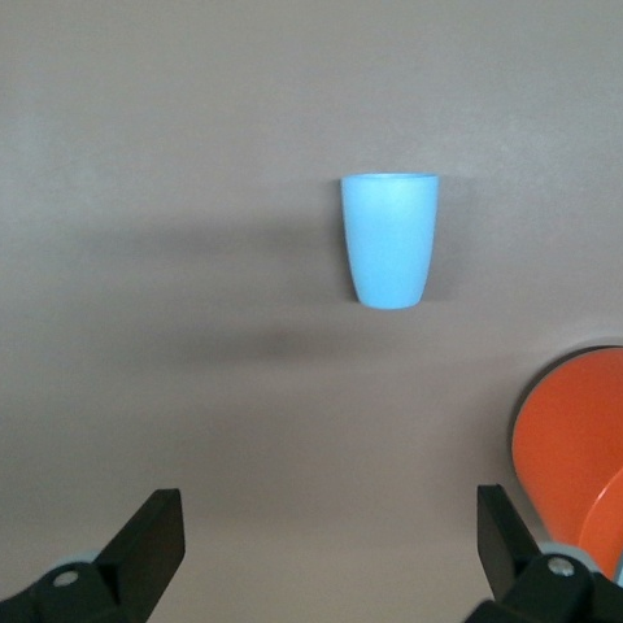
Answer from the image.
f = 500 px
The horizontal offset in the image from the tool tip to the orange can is 187 millimetres to the right.
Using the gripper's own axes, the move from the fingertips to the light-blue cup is 31 millimetres to the right, 114 millimetres up and 228 millimetres forward.
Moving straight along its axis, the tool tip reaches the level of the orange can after 173 millimetres.
